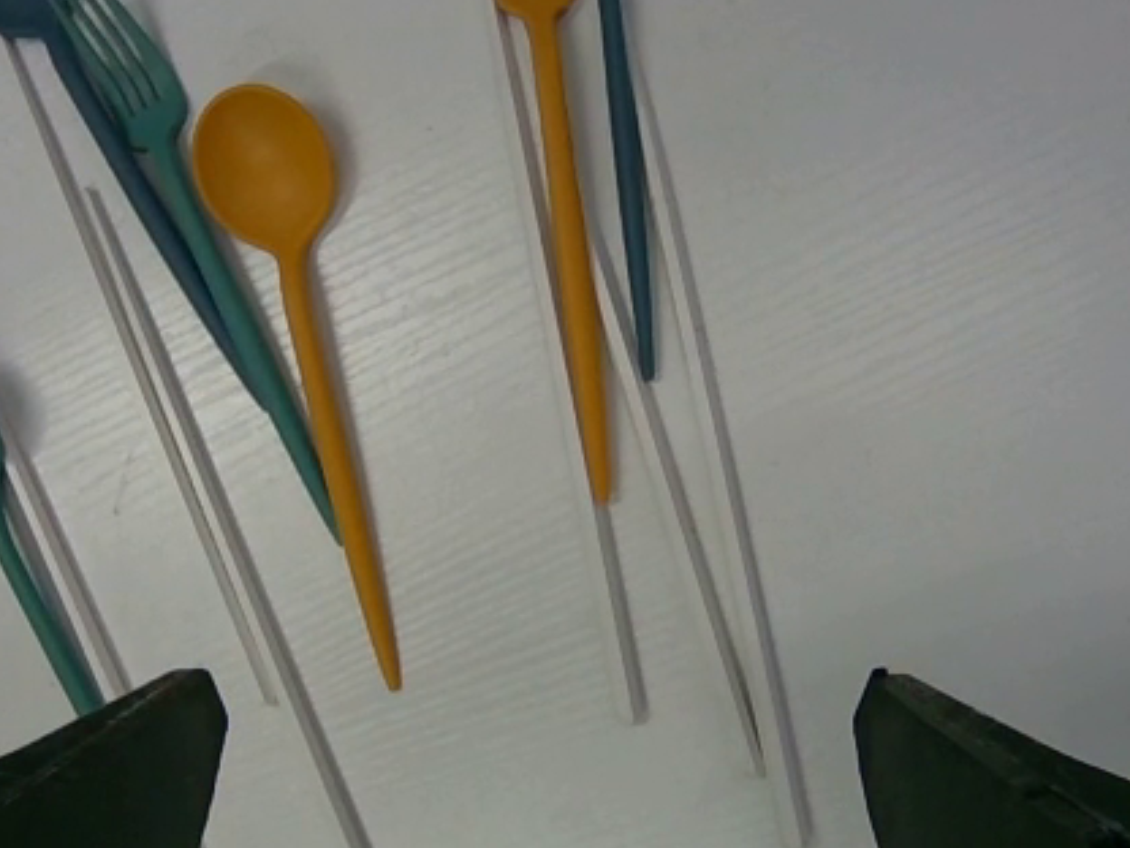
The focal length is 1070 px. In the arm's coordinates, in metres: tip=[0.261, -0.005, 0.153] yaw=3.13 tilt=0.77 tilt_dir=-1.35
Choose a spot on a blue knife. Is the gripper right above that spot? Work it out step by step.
Blue knife: at (623, 142)
Going straight down, the gripper lands at: (660, 558)
Gap right in the image ~ -0.009 m
Gap up in the image ~ 0.112 m
Image right, in the arm's axes = (cos(yaw), sin(yaw)) = (cos(3.13), sin(3.13)) = (-1.000, 0.012)
Image up, in the arm's axes = (-sin(yaw), cos(yaw)) = (-0.012, -1.000)
Move = gap right * image right + gap up * image up = -0.009 * (-1.000, 0.012) + 0.112 * (-0.012, -1.000) = (0.008, -0.112) m
Goal = tip + move = (0.261, -0.005) + (0.008, -0.112) = (0.269, -0.117) m
Distance to move = sqrt(0.008**2 + (-0.112)**2) = 0.112 m
Lined up (within 0.02 m)? 0.112 >= 0.02, so no
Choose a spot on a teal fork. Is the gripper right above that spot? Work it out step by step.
Teal fork: at (134, 74)
Going straight down, the gripper lands at: (660, 558)
Gap right in the image ~ -0.157 m
Gap up in the image ~ 0.143 m
Image right, in the arm's axes = (cos(yaw), sin(yaw)) = (cos(3.13), sin(3.13)) = (-1.000, 0.012)
Image up, in the arm's axes = (-sin(yaw), cos(yaw)) = (-0.012, -1.000)
Move = gap right * image right + gap up * image up = -0.157 * (-1.000, 0.012) + 0.143 * (-0.012, -1.000) = (0.155, -0.145) m
Goal = tip + move = (0.261, -0.005) + (0.155, -0.145) = (0.416, -0.150) m
Distance to move = sqrt(0.155**2 + (-0.145)**2) = 0.212 m
Lined up (within 0.02 m)? 0.212 >= 0.02, so no
